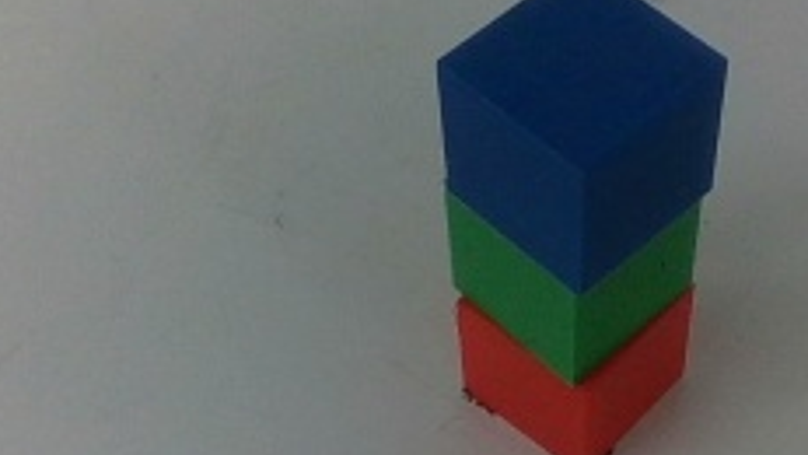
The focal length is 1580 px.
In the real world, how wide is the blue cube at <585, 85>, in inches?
Best guess: 2.7 in.

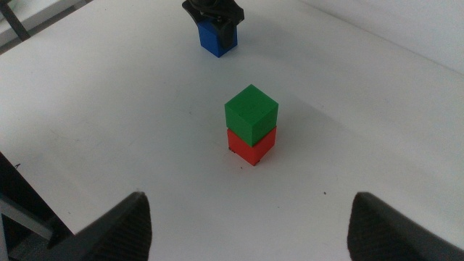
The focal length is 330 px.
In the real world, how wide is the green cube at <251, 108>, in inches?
Best guess: 2.5 in.

